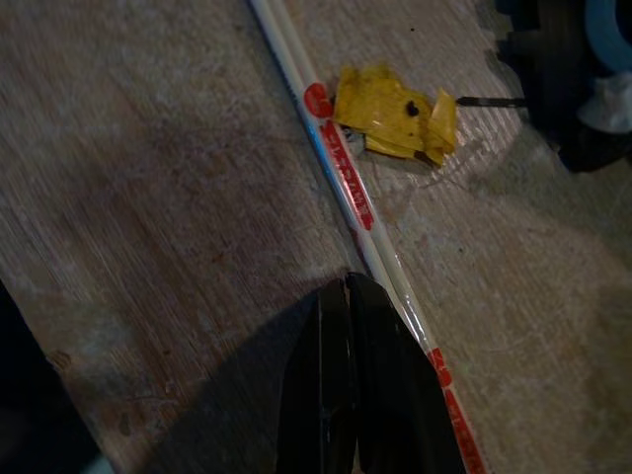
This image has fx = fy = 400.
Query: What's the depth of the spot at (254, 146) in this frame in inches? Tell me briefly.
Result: The camera sees the spot at (254, 146) at a depth of 4.4 in.
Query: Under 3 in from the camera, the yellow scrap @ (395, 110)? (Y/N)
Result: N
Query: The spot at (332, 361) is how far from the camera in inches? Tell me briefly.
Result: The spot at (332, 361) has a depth from the camera of 2.9 in.
